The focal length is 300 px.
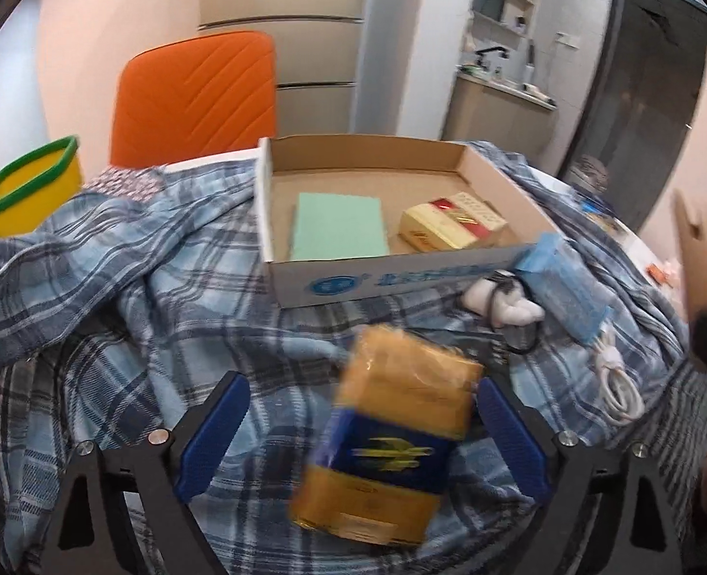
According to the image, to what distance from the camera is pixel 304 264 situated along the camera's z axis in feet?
0.499

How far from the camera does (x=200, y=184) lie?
266 millimetres

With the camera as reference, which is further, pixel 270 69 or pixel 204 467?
pixel 270 69

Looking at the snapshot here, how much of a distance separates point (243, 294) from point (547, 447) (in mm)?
182

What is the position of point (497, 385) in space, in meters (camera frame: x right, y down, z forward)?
(0.050, 0.034, 0.091)

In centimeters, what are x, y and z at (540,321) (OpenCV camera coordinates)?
(13.6, 2.4, 18.5)

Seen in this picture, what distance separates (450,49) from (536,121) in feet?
2.495

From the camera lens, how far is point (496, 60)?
4.194ft

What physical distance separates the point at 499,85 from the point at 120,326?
1.579 meters

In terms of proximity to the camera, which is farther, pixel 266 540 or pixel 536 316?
pixel 536 316

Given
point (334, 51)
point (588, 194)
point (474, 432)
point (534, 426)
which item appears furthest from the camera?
point (334, 51)

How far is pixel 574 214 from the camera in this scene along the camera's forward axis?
0.867ft

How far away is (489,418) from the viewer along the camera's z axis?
0.091 m

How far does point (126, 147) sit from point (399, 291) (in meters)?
0.610

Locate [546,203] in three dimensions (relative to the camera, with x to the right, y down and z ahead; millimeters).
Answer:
(220, -97, 280)

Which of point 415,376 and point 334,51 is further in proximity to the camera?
point 334,51

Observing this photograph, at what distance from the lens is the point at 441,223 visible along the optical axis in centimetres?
21.7

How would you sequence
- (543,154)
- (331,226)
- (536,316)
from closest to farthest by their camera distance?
(536,316) → (331,226) → (543,154)

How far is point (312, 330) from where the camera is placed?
0.170m

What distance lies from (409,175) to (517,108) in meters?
1.431

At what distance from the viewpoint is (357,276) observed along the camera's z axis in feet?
0.554

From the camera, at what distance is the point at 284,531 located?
9.4 cm

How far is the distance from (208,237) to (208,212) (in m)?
0.032
